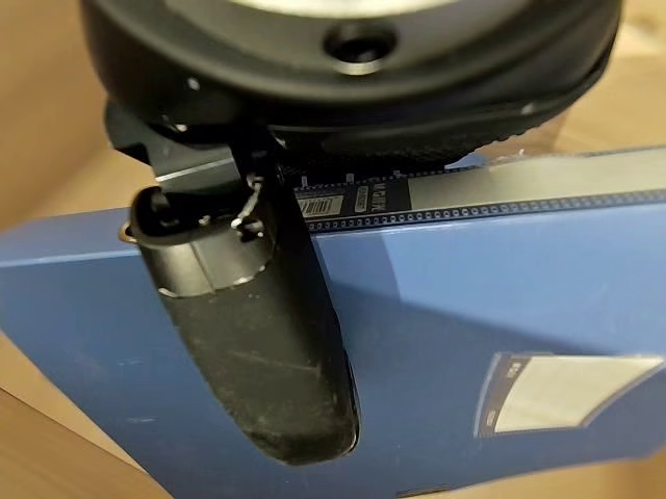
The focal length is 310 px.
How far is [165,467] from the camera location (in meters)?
0.159

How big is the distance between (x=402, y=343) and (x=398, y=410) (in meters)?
0.043

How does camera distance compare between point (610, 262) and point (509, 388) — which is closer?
point (610, 262)

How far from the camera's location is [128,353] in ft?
0.372

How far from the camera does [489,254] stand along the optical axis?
0.081 m

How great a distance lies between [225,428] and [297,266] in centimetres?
11.0

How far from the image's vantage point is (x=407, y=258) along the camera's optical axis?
0.266ft

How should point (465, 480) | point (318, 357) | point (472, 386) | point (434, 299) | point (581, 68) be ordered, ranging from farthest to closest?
1. point (465, 480)
2. point (472, 386)
3. point (434, 299)
4. point (318, 357)
5. point (581, 68)

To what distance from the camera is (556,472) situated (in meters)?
0.178

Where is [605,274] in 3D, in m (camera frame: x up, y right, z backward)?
(-0.005, 0.078, -0.089)

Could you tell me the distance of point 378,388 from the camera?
0.118m

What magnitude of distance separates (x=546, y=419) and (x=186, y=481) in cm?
18.4

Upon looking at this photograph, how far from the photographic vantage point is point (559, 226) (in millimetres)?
77

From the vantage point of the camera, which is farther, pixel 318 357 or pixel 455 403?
pixel 455 403

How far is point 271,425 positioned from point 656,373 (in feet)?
0.497

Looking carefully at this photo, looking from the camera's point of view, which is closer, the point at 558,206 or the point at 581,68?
the point at 581,68

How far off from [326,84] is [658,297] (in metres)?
0.118

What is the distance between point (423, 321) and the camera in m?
0.097

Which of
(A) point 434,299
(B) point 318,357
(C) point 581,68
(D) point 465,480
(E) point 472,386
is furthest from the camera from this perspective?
(D) point 465,480

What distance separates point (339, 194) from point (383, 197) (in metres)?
0.012

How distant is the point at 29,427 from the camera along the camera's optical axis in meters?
0.242

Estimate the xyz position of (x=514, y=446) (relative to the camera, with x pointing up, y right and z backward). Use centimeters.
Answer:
(-9.0, 8.8, -15.0)

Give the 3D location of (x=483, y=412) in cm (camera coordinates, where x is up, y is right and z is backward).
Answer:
(-6.6, 6.5, -13.4)
